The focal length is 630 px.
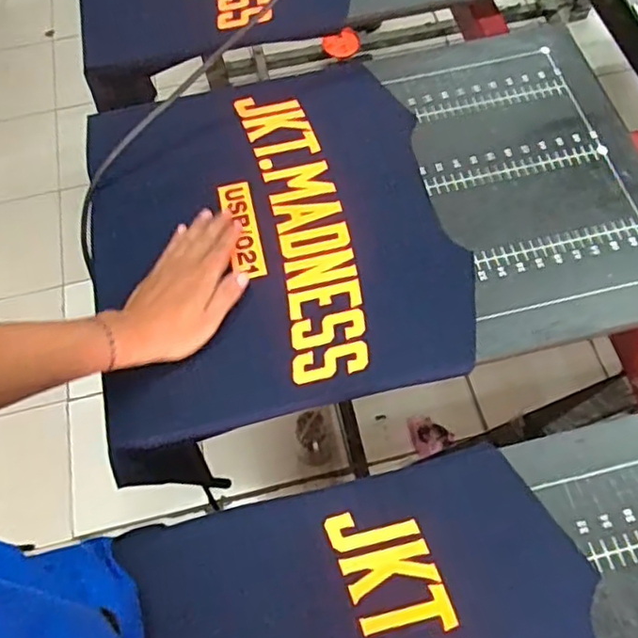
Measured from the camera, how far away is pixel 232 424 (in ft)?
1.934

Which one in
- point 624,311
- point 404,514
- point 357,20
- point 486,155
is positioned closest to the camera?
point 404,514

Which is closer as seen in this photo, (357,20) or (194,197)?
(194,197)

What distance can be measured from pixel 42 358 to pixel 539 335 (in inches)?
17.45

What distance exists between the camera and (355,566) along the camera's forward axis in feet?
1.744

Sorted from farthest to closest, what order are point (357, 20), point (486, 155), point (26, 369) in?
point (357, 20) > point (486, 155) > point (26, 369)

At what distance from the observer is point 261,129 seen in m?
0.721

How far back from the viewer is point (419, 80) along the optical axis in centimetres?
73.5

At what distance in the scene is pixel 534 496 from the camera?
0.538 m

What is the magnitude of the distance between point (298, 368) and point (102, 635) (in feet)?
0.899

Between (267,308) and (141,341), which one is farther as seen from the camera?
(267,308)

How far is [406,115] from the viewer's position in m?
0.716

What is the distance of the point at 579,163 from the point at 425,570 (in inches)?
17.79

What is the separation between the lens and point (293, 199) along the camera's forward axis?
0.680 meters

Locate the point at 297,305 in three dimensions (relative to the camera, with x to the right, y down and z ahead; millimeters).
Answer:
(-21, -15, 625)

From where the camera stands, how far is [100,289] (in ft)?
2.348

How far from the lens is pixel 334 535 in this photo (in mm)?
540

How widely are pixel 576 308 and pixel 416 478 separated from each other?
9.12 inches

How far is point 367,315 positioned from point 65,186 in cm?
158.1

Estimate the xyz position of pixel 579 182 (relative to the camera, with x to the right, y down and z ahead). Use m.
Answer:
(0.281, -0.149, 0.665)

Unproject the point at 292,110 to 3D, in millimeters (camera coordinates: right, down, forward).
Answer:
(-32, -250, 729)

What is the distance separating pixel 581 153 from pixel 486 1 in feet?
1.001
